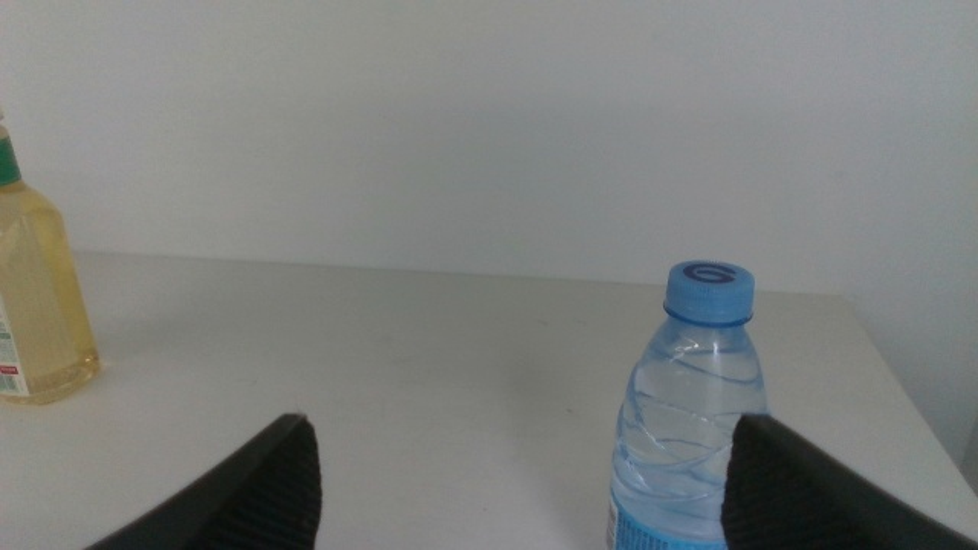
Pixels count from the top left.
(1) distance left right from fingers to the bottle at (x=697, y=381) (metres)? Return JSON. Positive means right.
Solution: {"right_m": 0.069}
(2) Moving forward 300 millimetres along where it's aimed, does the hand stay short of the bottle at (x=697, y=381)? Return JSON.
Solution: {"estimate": false}
